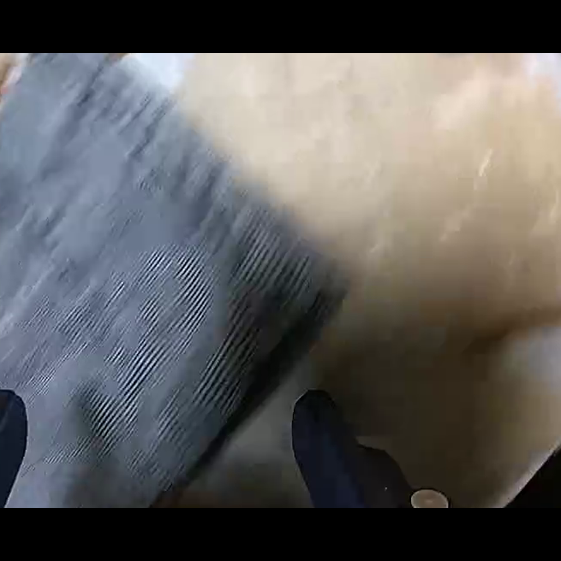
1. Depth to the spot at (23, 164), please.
Approximately 0.196 m.
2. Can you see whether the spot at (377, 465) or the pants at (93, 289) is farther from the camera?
The pants at (93, 289) is further.
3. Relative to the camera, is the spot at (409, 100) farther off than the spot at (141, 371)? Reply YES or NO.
NO
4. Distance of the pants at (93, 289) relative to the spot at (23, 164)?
approx 0.073 m
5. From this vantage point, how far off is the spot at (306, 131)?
0.139 m, roughly.
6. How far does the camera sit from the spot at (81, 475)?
0.165 m from the camera.
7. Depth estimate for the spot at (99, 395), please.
Roughly 0.163 m.
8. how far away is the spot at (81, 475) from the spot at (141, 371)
About 0.049 m apart.
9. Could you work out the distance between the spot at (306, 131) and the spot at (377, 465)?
Straight line: 0.088 m.
